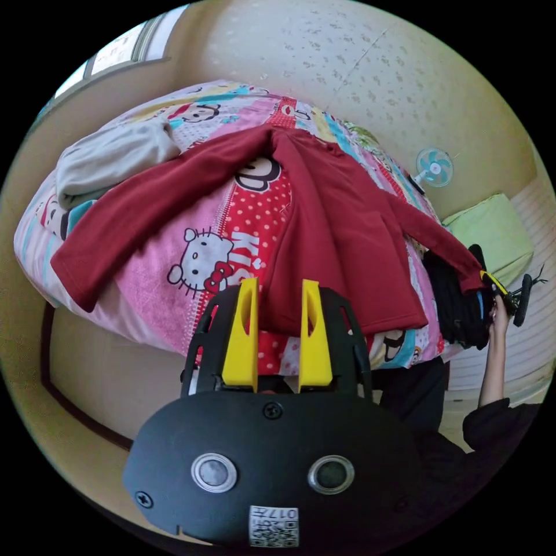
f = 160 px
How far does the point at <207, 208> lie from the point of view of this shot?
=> That's 19.6 centimeters.
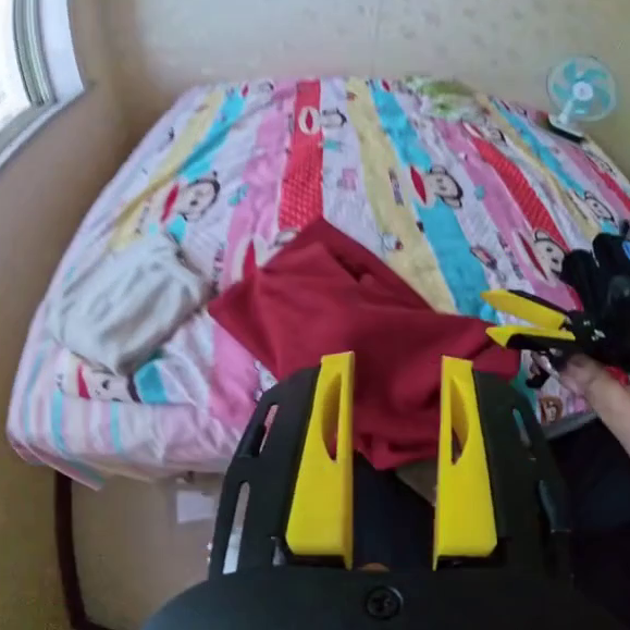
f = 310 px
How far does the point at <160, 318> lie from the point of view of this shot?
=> That's 51.2 centimeters.
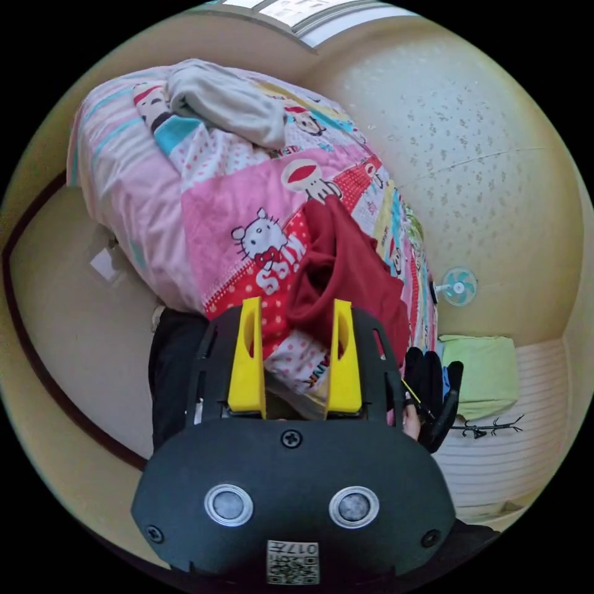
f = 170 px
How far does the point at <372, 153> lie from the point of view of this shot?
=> That's 90.6 centimeters.
